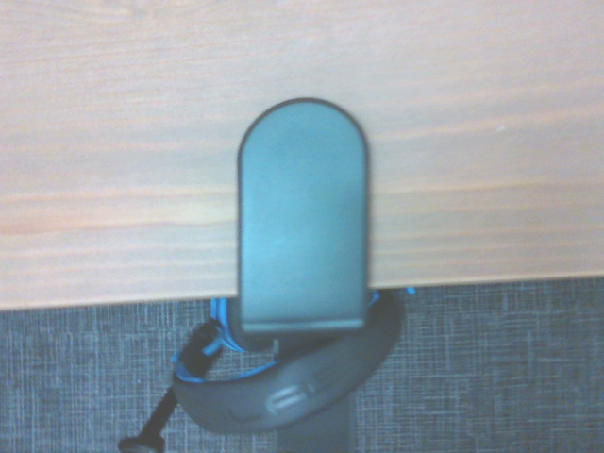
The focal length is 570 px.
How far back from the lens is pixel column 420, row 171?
169 mm

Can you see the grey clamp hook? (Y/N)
Y

